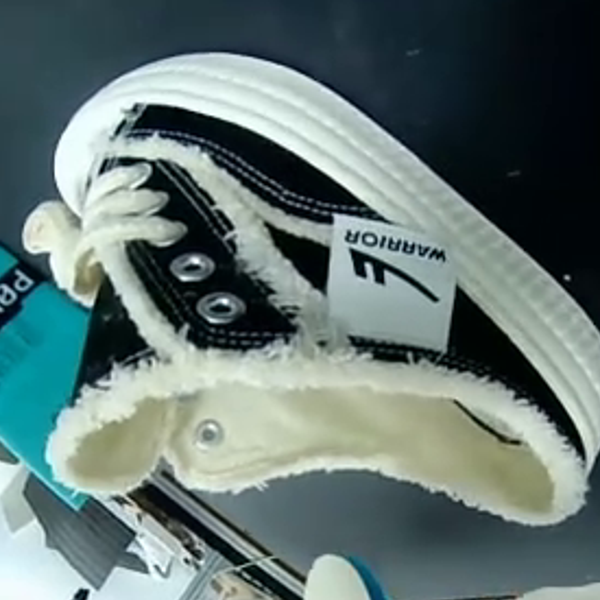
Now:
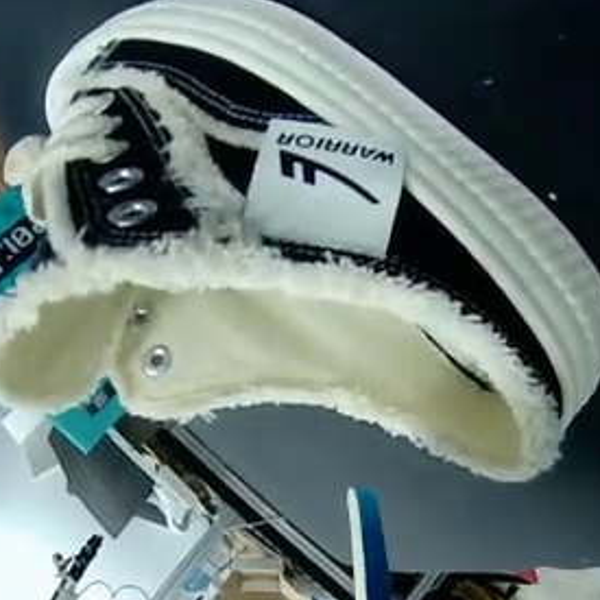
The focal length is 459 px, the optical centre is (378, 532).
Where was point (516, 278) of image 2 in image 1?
[548, 360]
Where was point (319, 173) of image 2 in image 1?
[387, 273]
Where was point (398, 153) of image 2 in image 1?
[446, 249]
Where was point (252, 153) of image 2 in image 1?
[317, 247]
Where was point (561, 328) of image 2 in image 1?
[582, 397]
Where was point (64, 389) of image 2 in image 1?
[129, 469]
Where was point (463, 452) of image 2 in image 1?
[497, 503]
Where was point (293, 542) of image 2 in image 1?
[281, 580]
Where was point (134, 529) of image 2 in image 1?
[116, 579]
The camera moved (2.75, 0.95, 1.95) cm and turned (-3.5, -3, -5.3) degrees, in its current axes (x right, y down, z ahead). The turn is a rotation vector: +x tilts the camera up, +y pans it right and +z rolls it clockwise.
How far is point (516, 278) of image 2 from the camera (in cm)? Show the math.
Match in image 1: (548, 360)
Lens distortion: too large to triangulate
Estimated depth ≈ 9.6 cm
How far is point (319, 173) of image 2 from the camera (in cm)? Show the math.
Match in image 1: (387, 273)
Lens distortion: too large to triangulate
Estimated depth ≈ 8.0 cm
